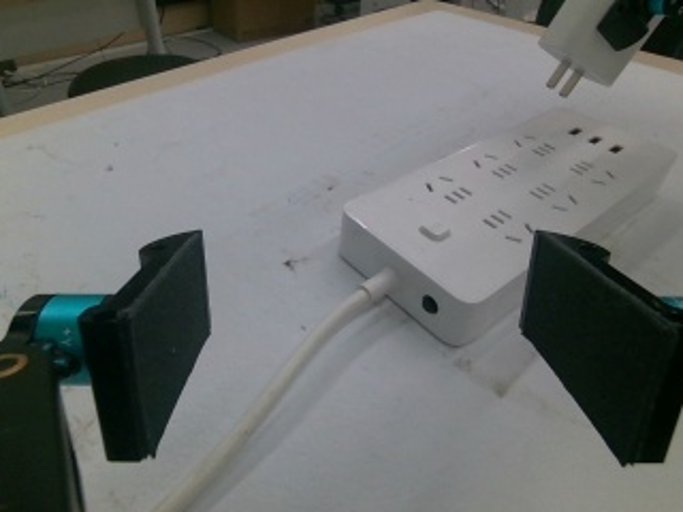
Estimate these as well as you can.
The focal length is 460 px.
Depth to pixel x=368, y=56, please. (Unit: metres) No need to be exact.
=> roughly 0.49 m
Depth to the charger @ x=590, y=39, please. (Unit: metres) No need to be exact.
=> roughly 0.25 m
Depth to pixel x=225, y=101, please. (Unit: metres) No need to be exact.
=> roughly 0.39 m
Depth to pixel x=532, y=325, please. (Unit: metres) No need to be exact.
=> roughly 0.11 m
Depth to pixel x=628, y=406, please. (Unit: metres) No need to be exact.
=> roughly 0.08 m
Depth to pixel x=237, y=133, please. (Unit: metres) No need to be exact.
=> roughly 0.35 m
